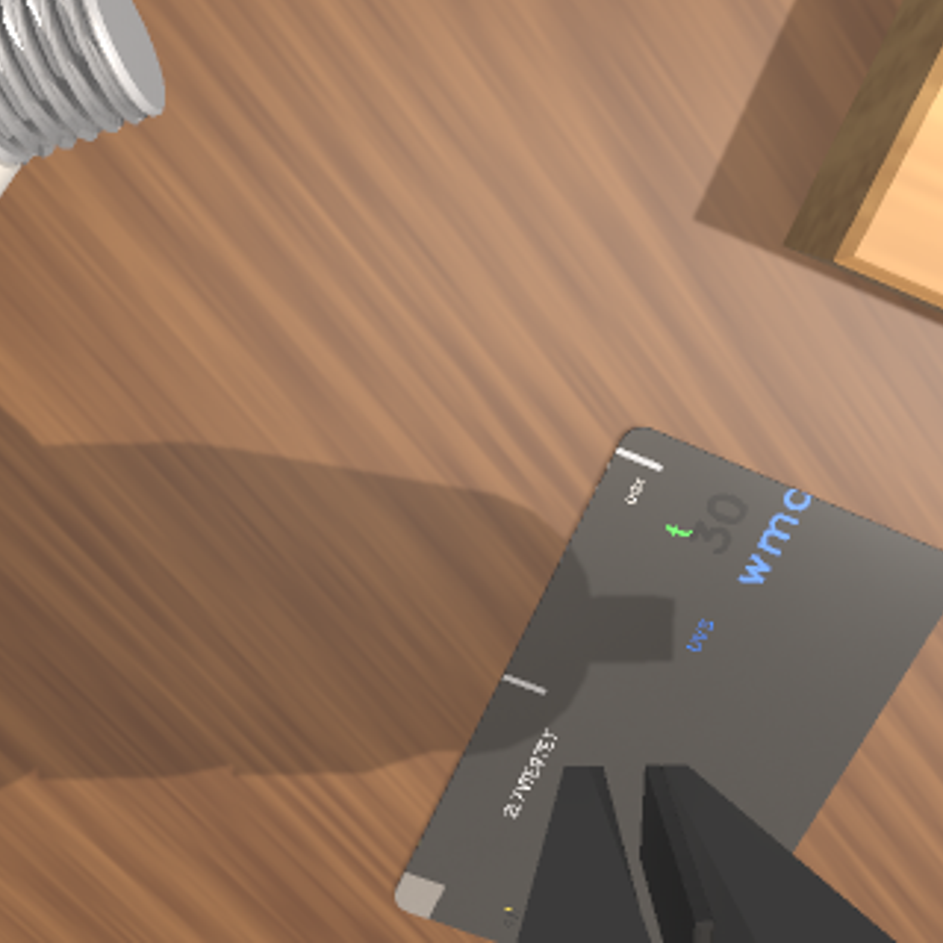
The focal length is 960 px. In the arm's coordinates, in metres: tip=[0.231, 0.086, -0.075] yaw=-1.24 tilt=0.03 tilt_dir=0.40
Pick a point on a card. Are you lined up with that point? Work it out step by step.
Card: pixel (682, 664)
Where the gripper would land: (590, 700)
Offset right in the image ≈ 0.014 m
Offset up in the image ≈ 0.006 m
Image right, in the arm's axes = (cos(yaw), sin(yaw)) = (cos(-1.24), sin(-1.24)) = (0.325, -0.946)
Image up, in the arm's axes = (-sin(yaw), cos(yaw)) = (0.946, 0.325)
Move = offset right × image right + offset up × image up = 0.014 × (0.325, -0.946) + 0.006 × (0.946, 0.325) = (0.010, -0.011) m
New position = tip + move = (0.231, 0.086) + (0.010, -0.011) = (0.241, 0.075) m
Distance to move = √(0.010² + (-0.011)²) = 0.015 m
Lined up (within 0.02 m)? 0.015 < 0.02, so yes
